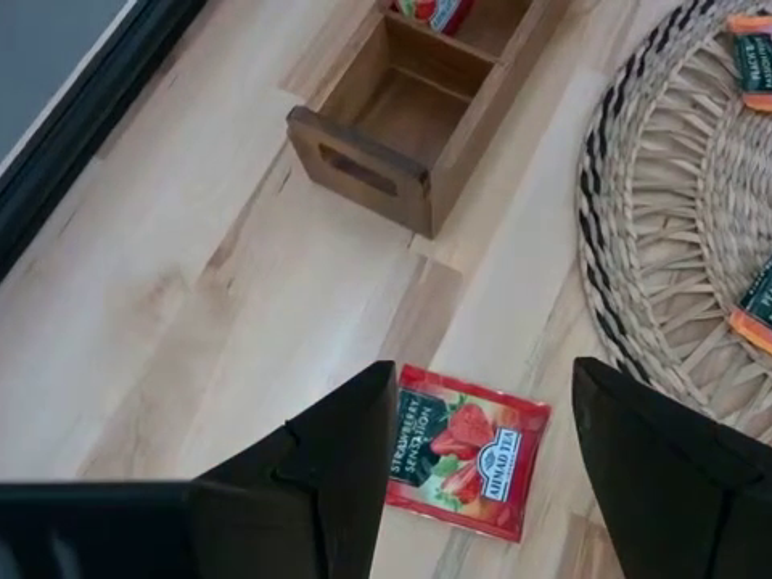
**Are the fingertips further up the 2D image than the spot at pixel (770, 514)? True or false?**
True

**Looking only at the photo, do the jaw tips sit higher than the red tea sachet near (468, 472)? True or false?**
True

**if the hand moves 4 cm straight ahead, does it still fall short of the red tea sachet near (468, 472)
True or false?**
True

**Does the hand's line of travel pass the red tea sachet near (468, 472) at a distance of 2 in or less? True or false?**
False

